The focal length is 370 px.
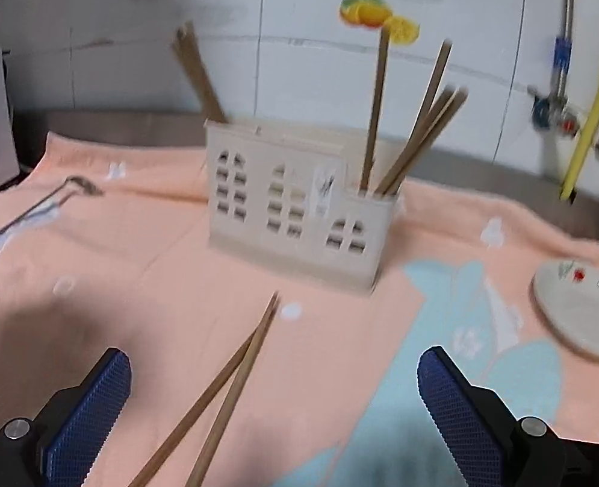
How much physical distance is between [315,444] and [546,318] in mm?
306

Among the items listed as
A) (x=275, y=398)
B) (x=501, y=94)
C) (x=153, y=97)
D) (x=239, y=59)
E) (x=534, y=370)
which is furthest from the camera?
(x=153, y=97)

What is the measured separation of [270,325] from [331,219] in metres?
0.110

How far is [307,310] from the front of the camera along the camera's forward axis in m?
0.344

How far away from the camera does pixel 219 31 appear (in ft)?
1.397

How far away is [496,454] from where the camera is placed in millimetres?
63

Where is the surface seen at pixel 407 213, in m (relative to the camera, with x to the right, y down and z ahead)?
(0.143, -0.039, 0.472)

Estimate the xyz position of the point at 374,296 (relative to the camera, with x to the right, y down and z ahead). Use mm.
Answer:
(77, 54, 371)

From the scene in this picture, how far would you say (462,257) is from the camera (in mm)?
451

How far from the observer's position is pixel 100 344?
0.273m

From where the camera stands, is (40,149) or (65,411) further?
(40,149)

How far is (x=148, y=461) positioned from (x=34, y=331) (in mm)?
172

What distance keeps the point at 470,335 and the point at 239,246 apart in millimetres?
258

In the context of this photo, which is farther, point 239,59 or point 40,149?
point 40,149

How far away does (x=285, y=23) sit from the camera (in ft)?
1.340

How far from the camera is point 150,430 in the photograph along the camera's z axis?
0.218 meters

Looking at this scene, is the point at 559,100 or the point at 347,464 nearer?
the point at 347,464

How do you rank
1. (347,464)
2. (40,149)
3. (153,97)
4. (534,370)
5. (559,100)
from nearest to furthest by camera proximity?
(347,464), (534,370), (559,100), (153,97), (40,149)

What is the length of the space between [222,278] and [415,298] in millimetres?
201

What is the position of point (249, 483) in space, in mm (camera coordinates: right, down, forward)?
(-29, 152, 198)

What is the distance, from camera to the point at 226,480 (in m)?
0.198

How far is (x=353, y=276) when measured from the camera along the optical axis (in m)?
0.364
